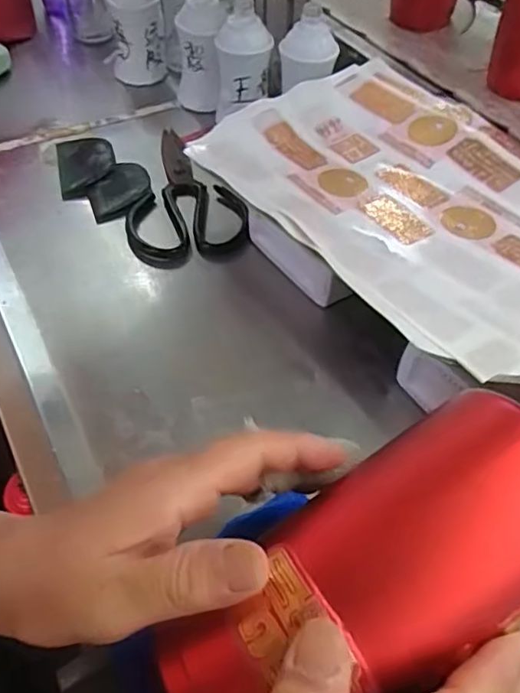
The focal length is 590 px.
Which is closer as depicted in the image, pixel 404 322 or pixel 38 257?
pixel 404 322

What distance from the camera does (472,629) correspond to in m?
0.20

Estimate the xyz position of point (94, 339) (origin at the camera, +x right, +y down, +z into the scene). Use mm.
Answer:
(-125, -5, 442)

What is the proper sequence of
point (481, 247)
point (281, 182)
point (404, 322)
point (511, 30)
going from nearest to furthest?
1. point (404, 322)
2. point (481, 247)
3. point (281, 182)
4. point (511, 30)

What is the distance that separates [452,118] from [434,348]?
260mm

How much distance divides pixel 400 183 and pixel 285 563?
1.148 ft

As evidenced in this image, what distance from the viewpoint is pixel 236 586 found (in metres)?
0.20

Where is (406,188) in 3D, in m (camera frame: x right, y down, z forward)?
(0.116, -0.126, 0.471)

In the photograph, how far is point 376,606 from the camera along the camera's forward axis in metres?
0.20

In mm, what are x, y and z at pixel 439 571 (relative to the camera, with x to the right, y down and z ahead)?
(63, 80, 208)

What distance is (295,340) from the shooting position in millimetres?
437

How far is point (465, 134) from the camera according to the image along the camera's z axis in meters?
0.49

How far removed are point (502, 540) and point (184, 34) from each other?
556 mm

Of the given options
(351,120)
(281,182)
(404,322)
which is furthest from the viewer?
(351,120)

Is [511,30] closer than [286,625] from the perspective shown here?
No

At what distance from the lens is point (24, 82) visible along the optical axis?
668 millimetres

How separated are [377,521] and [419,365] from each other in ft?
0.60

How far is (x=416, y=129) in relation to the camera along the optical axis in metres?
0.51

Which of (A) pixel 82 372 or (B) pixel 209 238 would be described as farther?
(B) pixel 209 238

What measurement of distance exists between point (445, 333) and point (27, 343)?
0.29m

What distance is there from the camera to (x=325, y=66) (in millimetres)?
548

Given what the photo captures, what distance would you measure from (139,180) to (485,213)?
302 millimetres

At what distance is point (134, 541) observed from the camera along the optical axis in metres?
0.21
